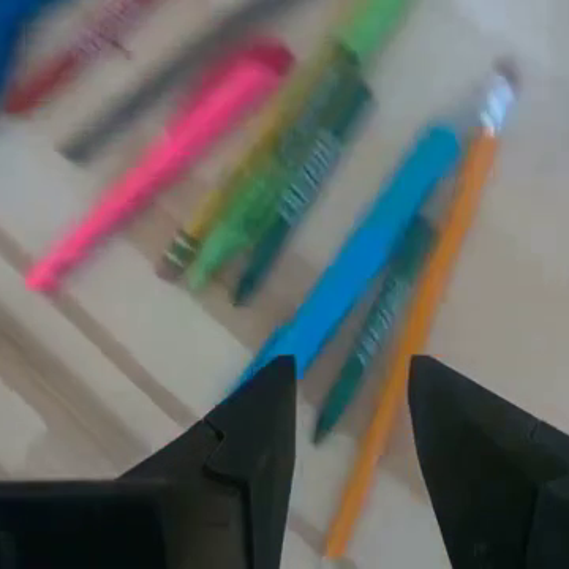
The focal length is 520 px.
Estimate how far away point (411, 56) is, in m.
0.168
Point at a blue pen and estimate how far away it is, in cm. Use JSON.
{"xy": [297, 340], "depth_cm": 17.8}
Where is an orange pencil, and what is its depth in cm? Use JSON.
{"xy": [435, 277], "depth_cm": 17.2}
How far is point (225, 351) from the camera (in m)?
0.196
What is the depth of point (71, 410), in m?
0.216
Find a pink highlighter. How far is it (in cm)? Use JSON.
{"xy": [242, 81], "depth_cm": 17.4}
